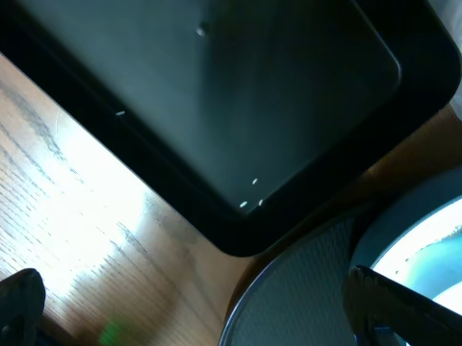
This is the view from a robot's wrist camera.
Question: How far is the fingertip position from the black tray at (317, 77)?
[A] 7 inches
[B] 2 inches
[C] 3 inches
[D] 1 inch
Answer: A

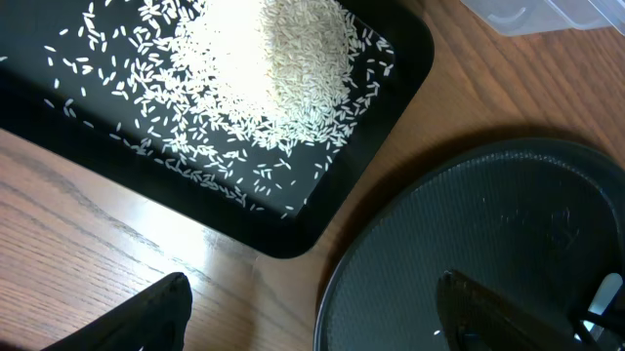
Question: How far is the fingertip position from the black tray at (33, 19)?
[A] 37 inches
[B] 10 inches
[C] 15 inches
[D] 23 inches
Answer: B

